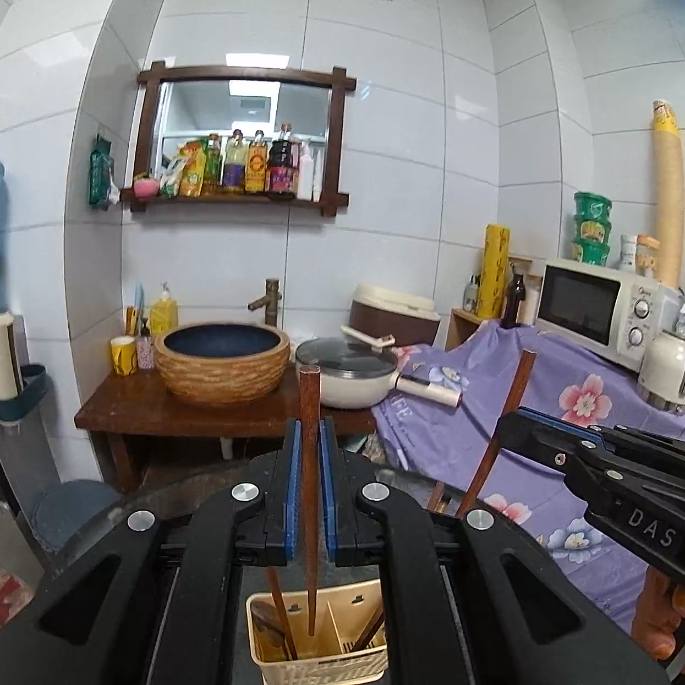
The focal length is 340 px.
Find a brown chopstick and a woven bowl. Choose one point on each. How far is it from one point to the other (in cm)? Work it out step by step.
Brown chopstick: pixel (521, 378), depth: about 13.8 cm
Woven bowl: pixel (206, 363), depth: about 76.3 cm
Gap in the image plane: about 34.7 cm
Depth gap = 76.3 - 13.8 = 62.5 cm
Straight-line distance = sqrt(gap in the image plane^2 + depth gap^2) = sqrt(34.7^2 + 62.5^2) = 71.5 cm
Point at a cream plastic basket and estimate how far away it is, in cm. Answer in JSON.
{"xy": [344, 611], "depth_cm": 24.6}
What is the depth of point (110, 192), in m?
0.754
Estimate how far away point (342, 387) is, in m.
0.827
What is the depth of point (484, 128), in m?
1.120
